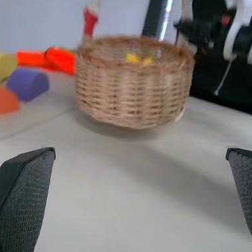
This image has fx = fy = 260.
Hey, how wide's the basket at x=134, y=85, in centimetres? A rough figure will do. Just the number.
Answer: 18
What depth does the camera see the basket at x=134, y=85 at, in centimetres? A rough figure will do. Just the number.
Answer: 36
